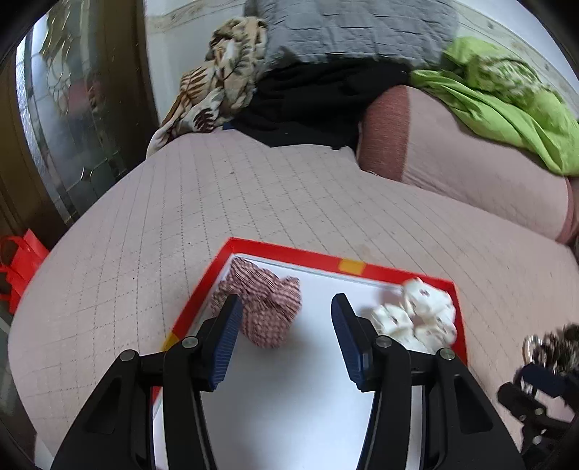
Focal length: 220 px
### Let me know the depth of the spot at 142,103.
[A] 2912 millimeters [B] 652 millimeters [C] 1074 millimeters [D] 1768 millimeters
[B] 652 millimeters

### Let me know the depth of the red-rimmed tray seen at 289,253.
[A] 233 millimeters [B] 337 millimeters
[A] 233 millimeters

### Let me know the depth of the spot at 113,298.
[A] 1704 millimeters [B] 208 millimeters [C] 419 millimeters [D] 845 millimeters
[B] 208 millimeters

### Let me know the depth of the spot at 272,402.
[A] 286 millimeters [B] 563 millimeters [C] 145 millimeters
[C] 145 millimeters

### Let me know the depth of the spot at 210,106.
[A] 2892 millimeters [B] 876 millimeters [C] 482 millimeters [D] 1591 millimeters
[C] 482 millimeters

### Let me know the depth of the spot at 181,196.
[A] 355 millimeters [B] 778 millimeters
[A] 355 millimeters

